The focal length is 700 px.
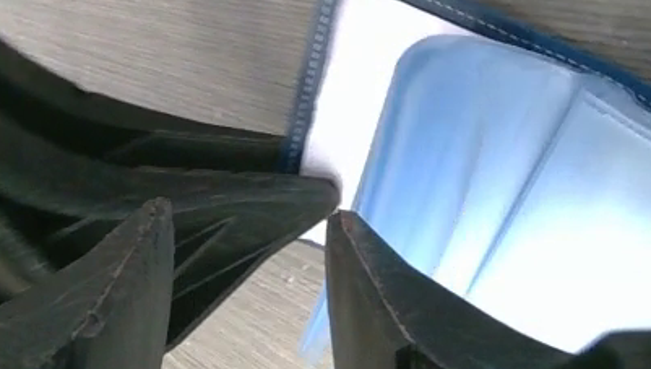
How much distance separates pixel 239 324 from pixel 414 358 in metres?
0.251

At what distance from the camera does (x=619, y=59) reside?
0.168 m

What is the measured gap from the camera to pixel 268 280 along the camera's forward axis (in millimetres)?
288

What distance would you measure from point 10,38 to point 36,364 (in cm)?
38.2

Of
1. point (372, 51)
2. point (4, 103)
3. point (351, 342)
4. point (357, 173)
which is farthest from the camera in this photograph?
point (357, 173)

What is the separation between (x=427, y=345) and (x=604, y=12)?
11.9 centimetres

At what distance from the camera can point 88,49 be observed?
1.093ft

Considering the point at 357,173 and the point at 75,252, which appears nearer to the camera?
the point at 75,252

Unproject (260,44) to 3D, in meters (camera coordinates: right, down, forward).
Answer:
(-0.024, -0.050, 0.249)

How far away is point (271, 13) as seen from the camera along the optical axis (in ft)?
0.790

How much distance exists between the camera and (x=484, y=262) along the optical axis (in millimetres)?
193

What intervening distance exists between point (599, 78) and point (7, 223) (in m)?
0.142

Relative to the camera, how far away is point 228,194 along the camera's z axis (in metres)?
0.201

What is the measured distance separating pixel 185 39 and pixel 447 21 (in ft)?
0.417

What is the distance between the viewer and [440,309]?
0.091m

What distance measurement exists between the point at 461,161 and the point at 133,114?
3.78 inches

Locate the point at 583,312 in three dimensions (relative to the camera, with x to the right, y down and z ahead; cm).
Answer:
(6.4, 3.2, 18.3)

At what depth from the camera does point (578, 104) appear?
0.167 meters

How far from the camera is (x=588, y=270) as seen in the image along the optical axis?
0.178 metres

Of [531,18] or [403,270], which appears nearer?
[403,270]

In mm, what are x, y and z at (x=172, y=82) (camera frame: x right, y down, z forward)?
(-65, -44, 293)

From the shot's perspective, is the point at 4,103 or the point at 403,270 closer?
the point at 403,270

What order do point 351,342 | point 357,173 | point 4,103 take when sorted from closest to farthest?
point 351,342 → point 4,103 → point 357,173
